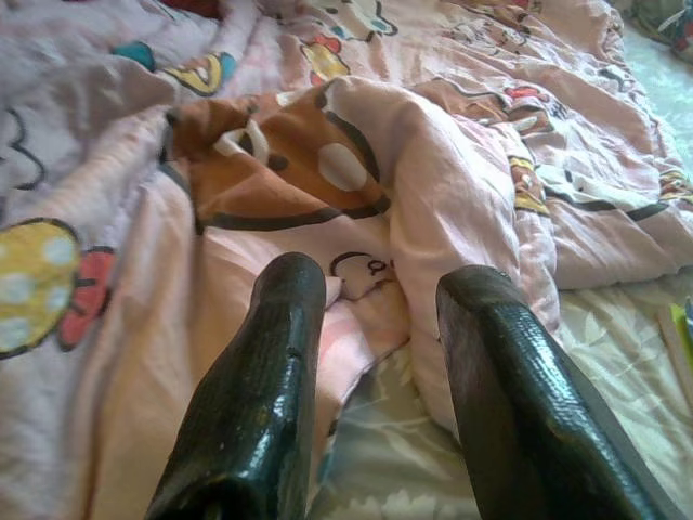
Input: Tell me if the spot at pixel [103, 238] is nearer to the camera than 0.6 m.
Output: yes
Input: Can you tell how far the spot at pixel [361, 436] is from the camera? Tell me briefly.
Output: 0.257 m or so.
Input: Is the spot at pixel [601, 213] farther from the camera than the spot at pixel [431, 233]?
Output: yes
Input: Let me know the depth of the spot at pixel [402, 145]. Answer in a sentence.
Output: It's about 0.302 m away.
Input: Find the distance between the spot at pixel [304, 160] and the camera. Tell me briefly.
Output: Maybe 0.315 m.
